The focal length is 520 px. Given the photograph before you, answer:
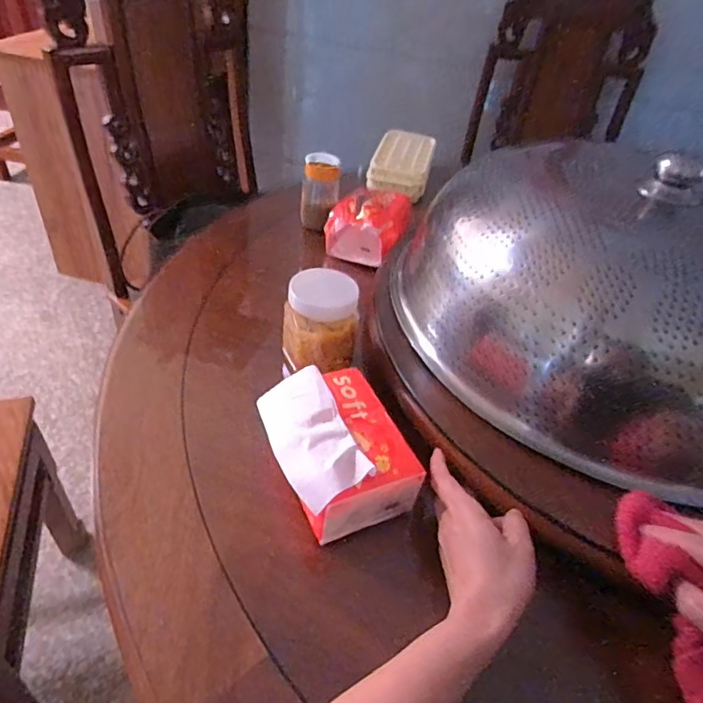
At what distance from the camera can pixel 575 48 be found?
1.29 meters

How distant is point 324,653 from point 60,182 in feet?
5.99

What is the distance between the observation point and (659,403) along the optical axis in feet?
1.36

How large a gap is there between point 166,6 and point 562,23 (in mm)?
923

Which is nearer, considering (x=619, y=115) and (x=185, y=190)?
(x=185, y=190)

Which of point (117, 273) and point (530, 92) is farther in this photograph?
point (530, 92)

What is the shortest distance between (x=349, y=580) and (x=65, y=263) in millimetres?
1872

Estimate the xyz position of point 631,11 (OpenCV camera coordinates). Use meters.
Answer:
(0.642, -0.780, 1.187)

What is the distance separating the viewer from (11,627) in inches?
28.70

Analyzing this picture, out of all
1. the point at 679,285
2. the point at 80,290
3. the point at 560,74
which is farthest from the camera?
the point at 80,290

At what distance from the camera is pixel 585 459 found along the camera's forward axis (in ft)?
1.46

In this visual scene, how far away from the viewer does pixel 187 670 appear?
344mm

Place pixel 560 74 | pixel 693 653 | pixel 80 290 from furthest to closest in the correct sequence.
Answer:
1. pixel 80 290
2. pixel 560 74
3. pixel 693 653

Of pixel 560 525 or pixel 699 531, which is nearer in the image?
pixel 699 531

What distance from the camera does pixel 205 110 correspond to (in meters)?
1.13

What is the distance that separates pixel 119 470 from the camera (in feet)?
1.46

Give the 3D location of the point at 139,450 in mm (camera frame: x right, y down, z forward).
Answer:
(-190, 89, 464)

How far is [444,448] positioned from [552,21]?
4.184 ft

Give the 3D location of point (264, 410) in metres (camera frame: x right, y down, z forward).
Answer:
(-0.076, 0.051, 0.449)

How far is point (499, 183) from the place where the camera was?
53.6cm

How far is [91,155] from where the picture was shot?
100.6 cm

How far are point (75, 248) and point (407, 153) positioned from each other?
1410 mm

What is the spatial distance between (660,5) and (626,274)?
4.832 feet
